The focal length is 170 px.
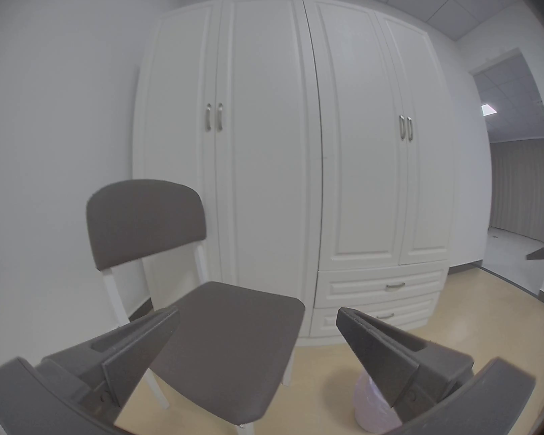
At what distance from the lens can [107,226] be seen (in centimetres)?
28.6

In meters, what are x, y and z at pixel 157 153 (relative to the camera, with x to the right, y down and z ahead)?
(-0.465, -0.273, 0.607)

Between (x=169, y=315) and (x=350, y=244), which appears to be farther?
(x=350, y=244)

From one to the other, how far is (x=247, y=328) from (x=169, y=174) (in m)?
0.621

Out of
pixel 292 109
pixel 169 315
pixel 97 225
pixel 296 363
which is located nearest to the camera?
pixel 169 315

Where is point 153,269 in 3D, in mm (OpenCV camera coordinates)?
(-546, 237, 676)

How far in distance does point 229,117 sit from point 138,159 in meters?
0.431

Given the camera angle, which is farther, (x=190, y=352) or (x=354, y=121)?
(x=354, y=121)

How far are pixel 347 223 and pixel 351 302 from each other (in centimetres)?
37.0

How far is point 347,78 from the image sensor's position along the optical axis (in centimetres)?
58.1

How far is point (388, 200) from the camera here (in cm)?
65.8

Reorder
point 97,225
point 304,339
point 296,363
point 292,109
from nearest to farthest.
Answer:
point 97,225 < point 292,109 < point 296,363 < point 304,339

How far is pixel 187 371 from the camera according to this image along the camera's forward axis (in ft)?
0.753

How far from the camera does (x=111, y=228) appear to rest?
0.294 m

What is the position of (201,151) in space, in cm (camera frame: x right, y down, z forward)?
(-26.4, -25.4, 61.3)

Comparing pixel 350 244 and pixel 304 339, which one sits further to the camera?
pixel 304 339

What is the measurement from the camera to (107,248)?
28.1 centimetres

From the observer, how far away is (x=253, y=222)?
2.162 ft

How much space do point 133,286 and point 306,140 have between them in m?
1.185

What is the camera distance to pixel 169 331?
0.244 feet

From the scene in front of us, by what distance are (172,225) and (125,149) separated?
72.3 cm

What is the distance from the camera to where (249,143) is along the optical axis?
0.615 meters

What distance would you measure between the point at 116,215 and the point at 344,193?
725 millimetres
